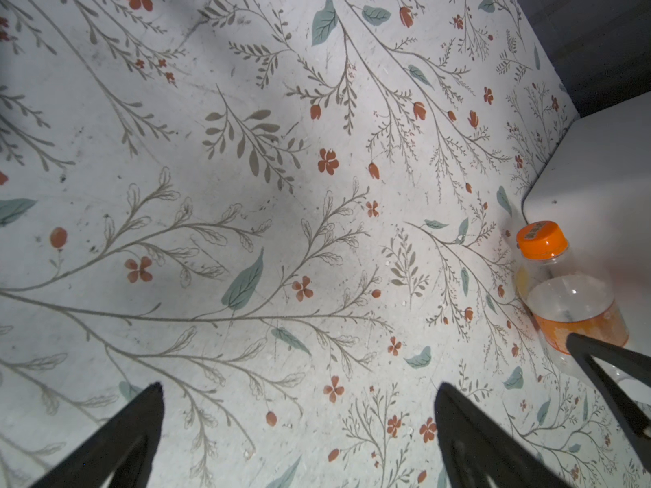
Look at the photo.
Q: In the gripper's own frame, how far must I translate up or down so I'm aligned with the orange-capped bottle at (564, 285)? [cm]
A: Shift 4.7 centimeters down.
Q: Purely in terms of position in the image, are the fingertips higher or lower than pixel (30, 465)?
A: In the image, the fingertips appear higher than pixel (30, 465).
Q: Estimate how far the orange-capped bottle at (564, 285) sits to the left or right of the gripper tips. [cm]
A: My estimate is 23.0 centimeters right.
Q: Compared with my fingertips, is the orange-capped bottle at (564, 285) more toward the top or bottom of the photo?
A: The orange-capped bottle at (564, 285) is nearer the top of the photo than the fingertips.
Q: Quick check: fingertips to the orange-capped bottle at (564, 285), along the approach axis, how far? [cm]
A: Around 13.0 centimeters forward.
